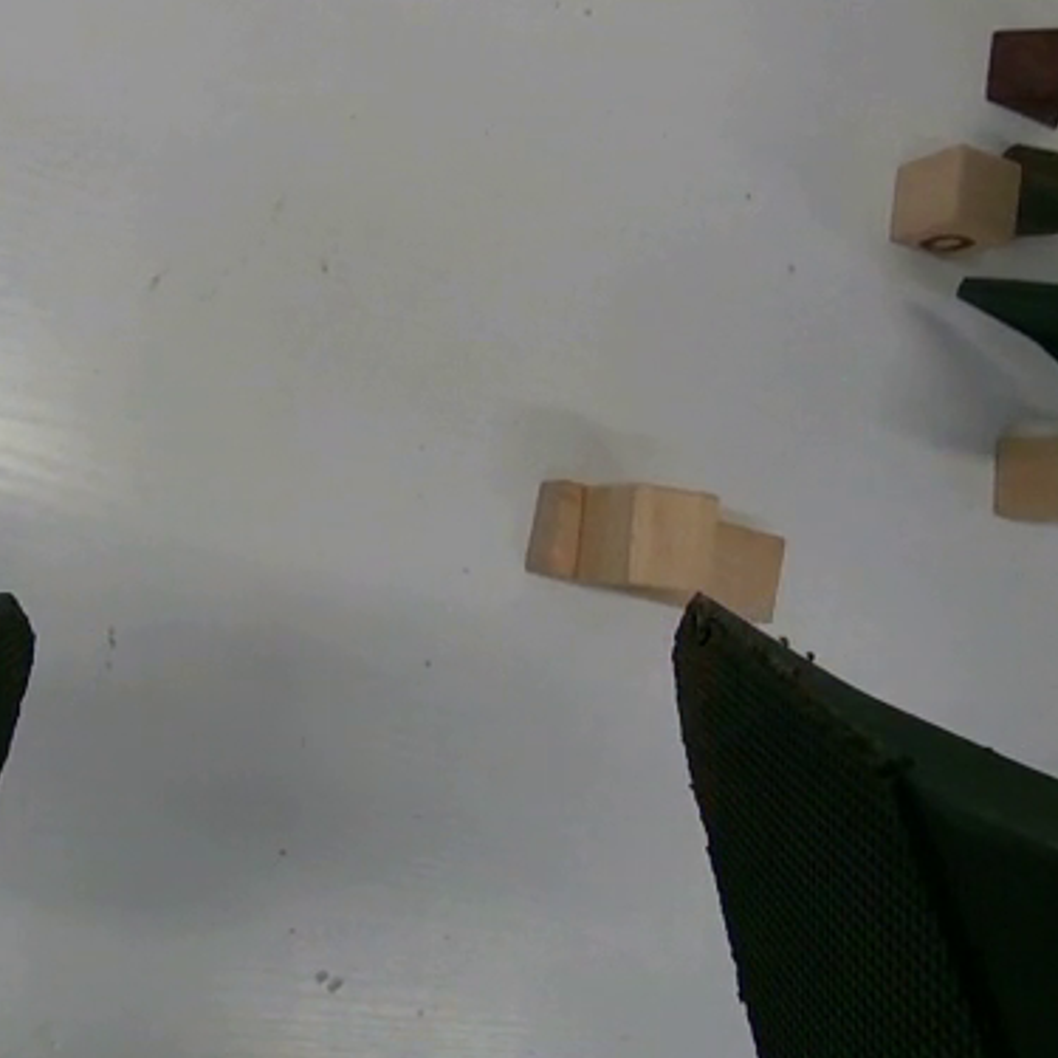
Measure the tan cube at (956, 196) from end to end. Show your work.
Actual size ~ 3.7 cm
Edge pixels: (956, 148), (956, 252)
Size in pixels = 252 - 148 = 104 px
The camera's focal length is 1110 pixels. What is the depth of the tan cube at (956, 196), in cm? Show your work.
Distance from the camera = focal length * actual size / size in pixels = 1110 * 3.7 / 104 = 39.5 cm
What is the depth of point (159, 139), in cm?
31.7
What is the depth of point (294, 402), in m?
0.329
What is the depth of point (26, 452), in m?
0.301
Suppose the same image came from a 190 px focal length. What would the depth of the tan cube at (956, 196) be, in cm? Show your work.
Distance from the camera = focal length * actual size / size in pixels = 190 * 3.7 / 104 = 6.8 cm
